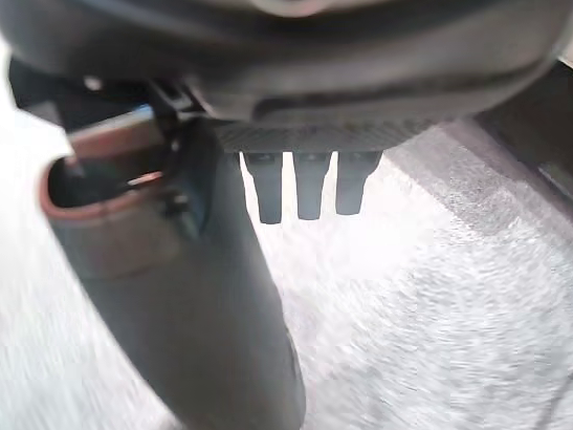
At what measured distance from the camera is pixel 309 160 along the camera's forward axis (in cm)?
10.6

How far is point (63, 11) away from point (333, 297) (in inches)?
18.67

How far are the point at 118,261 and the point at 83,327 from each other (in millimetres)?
495

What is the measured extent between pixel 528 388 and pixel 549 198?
32.2 cm

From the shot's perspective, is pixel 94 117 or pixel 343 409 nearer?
pixel 94 117

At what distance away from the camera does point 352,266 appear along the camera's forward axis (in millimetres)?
508

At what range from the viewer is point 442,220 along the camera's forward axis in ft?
1.825

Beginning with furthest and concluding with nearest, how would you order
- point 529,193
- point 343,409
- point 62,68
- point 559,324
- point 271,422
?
1. point 529,193
2. point 559,324
3. point 343,409
4. point 271,422
5. point 62,68

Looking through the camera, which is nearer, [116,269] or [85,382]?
[116,269]

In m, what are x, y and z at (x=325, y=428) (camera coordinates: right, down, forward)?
(0.051, 0.279, 0.397)

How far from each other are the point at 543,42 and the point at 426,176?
1.942ft

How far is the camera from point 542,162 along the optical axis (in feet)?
1.859

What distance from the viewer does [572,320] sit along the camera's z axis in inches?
18.85

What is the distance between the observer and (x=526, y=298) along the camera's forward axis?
1.617ft

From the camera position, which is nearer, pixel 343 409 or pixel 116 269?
pixel 116 269

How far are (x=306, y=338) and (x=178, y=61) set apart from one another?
0.451 metres

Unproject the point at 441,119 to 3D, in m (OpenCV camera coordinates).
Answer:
(0.031, -0.019, 0.065)

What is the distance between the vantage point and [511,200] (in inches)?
22.90

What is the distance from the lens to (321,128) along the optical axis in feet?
0.231

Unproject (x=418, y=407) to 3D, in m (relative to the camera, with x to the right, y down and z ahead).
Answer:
(0.178, 0.259, 0.414)

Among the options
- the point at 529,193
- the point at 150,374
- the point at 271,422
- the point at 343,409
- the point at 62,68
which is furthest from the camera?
the point at 529,193

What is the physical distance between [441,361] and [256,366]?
17.81 inches

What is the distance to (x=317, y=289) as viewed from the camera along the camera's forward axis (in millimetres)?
487
